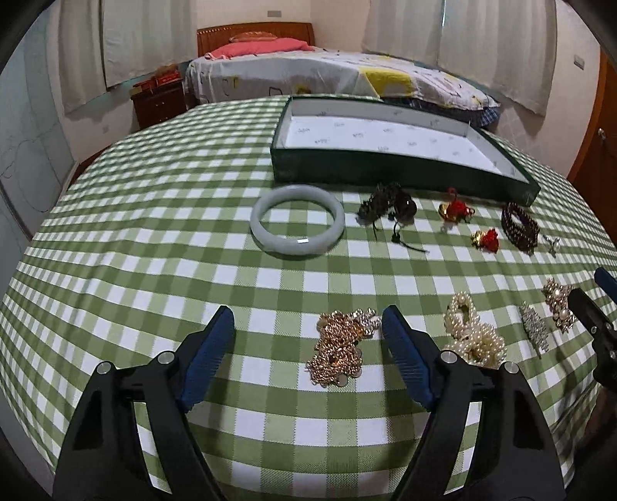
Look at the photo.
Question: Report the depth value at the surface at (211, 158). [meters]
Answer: 0.247m.

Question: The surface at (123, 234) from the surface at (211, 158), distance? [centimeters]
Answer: 13.4cm.

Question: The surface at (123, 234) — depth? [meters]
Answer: 0.166m.

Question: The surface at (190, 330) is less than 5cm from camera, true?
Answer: Nope.

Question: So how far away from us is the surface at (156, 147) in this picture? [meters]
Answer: 0.291m.

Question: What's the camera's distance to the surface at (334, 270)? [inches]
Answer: 5.8in.

